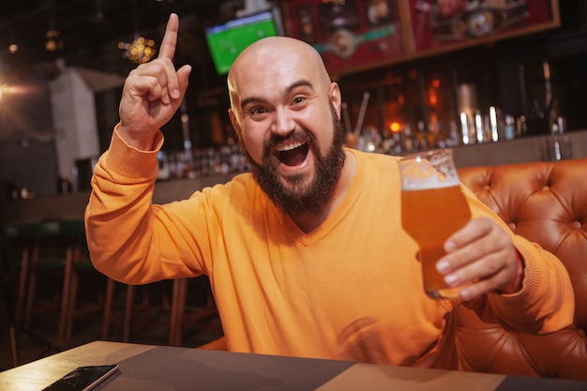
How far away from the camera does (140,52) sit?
578 cm

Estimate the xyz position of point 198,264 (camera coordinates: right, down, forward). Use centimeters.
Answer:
(-27, 20, 150)

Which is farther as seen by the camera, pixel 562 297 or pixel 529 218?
pixel 529 218

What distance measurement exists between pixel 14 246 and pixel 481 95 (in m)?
5.04

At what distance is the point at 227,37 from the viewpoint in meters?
5.59

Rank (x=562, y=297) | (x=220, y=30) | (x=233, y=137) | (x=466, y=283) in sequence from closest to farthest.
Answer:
1. (x=466, y=283)
2. (x=562, y=297)
3. (x=220, y=30)
4. (x=233, y=137)

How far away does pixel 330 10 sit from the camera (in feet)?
16.4

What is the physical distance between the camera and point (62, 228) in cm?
423

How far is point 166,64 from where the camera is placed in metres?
1.24

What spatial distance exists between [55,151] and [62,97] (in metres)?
0.90

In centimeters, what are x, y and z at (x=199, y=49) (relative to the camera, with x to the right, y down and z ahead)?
(-121, -188, 677)

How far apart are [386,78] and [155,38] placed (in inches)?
126

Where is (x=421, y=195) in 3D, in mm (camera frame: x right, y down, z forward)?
(194, 0, 796)

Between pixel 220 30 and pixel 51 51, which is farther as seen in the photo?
pixel 51 51

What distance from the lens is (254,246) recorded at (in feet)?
4.50

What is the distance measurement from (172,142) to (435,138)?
451cm

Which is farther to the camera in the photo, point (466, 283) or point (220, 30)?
point (220, 30)

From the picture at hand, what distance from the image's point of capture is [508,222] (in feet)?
5.30

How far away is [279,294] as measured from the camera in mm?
1285

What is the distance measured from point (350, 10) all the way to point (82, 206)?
10.3ft

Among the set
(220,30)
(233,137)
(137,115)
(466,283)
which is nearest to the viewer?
(466,283)

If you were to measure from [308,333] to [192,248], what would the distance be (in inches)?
16.8

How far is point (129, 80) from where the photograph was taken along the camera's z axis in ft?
4.01
